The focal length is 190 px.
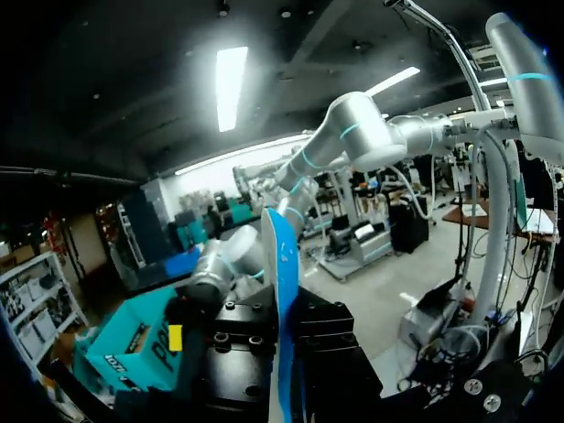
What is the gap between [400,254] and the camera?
1.873 meters

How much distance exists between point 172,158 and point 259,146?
2.268 metres

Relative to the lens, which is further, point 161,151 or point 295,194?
point 161,151

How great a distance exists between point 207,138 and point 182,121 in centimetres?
115.8

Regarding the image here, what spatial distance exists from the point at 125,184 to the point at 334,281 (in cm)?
534.5

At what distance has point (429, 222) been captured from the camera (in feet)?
7.485

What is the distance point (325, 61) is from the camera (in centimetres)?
245.3

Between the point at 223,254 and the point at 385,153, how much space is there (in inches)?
16.79

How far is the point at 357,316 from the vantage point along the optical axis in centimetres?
125.8

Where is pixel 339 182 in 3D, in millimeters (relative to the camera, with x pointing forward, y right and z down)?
(2138, 654, -333)

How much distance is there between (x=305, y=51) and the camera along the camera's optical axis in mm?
1984

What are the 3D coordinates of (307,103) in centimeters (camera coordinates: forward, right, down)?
(398.8, 57.9, -250.6)

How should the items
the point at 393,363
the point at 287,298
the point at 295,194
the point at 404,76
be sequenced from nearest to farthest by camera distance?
the point at 287,298 < the point at 295,194 < the point at 393,363 < the point at 404,76

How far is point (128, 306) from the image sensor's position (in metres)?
0.574

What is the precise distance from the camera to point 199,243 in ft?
6.043

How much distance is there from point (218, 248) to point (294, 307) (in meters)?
0.402

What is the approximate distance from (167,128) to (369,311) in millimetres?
4368

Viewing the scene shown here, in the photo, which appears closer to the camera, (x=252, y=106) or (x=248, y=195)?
(x=248, y=195)

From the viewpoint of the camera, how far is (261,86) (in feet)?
9.028

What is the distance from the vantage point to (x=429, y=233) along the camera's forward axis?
1.996 metres

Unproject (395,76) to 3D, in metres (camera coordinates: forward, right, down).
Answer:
(2.314, 1.968, -2.375)

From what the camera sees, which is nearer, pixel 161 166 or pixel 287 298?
pixel 287 298

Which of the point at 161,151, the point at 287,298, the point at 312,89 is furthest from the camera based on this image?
the point at 161,151
